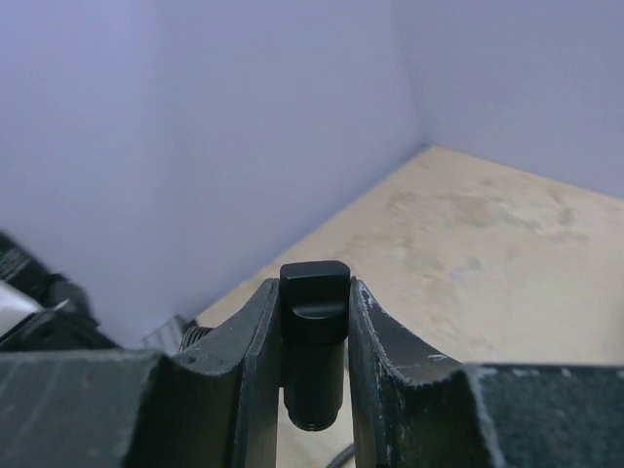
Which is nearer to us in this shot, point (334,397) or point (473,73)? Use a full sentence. Of point (334,397) and point (473,73), the camera is closer to point (334,397).
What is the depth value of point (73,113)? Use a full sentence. Point (73,113) appears at a camera distance of 61.3 cm.
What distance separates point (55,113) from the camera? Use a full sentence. Point (55,113) sits 60.2 cm from the camera.
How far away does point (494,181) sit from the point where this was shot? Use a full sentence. The photo places point (494,181) at a depth of 77.3 cm.
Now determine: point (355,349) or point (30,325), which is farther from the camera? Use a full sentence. Out of point (355,349) and point (30,325), the one further from the camera is point (30,325).
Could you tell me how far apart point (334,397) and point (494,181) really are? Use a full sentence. A string stretched from point (334,397) to point (494,181) would measure 73.8 cm.
